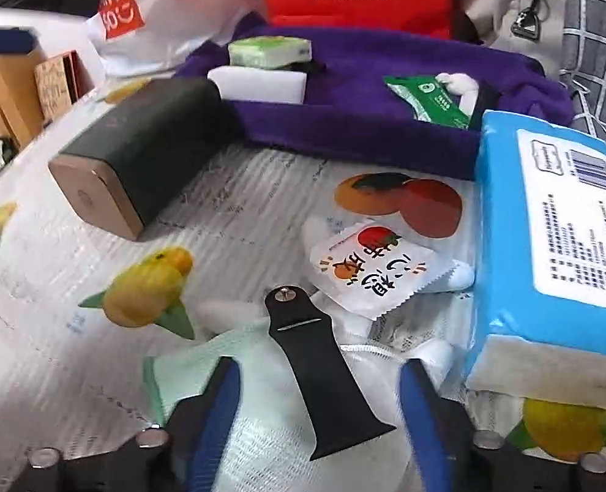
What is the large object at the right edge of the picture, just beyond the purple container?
It is a blue and white plastic-wrapped pack with a printed label and a barcode, which looks like a pack of tissues.
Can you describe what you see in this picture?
I see a table with a fruit-patterned cover holding various items, including a black strap on a pale cloth or mesh item, small wrapped packets, a dark box-shaped object, a blue and white pack and a purple fabric-like container, with my gripper at the bottom edge.
Depth estimate for pixel 439,22, please.
35.0 cm
